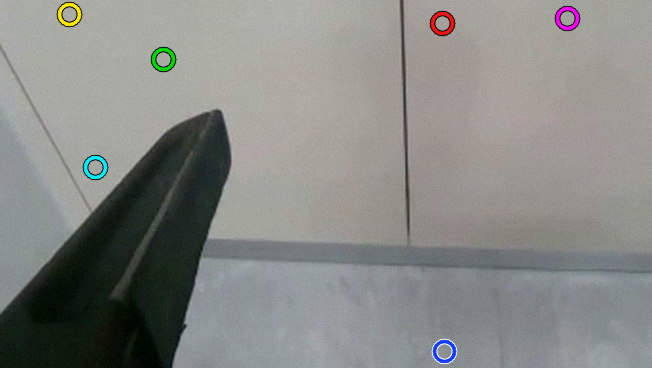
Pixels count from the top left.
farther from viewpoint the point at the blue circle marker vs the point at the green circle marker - the point at the blue circle marker
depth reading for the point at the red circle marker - 57 cm
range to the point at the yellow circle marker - 63 cm
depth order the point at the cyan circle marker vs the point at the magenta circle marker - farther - the point at the cyan circle marker
